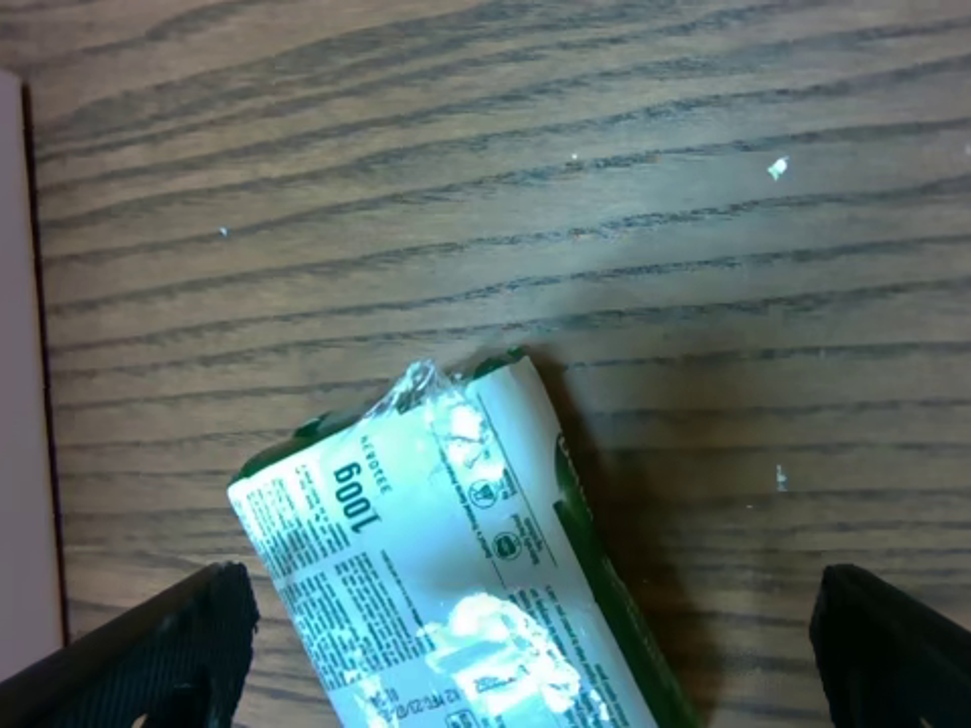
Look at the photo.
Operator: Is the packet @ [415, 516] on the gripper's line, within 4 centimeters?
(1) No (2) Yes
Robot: 2
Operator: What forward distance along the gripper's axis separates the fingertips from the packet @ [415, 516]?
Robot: 13 millimeters
